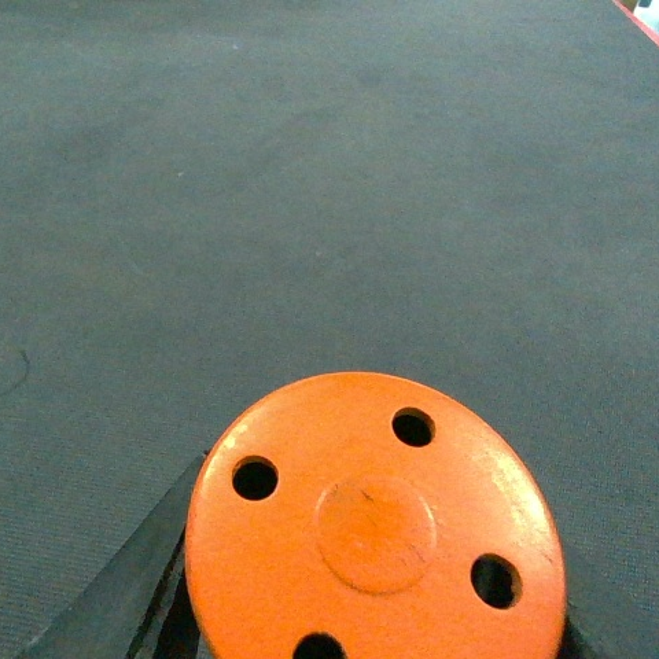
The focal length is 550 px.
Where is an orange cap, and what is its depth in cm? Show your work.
Pixel: (375, 527)
Edge pixels: (190, 516), (551, 516)
Size in the image = 551 - 190 = 361 px
True size ≈ 4.5 cm
Depth = focal length × true size / size in the image = 550 × 4.5 / 361 = 6.9 cm
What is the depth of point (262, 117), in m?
0.628
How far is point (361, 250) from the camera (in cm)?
43.3
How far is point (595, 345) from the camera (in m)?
0.356
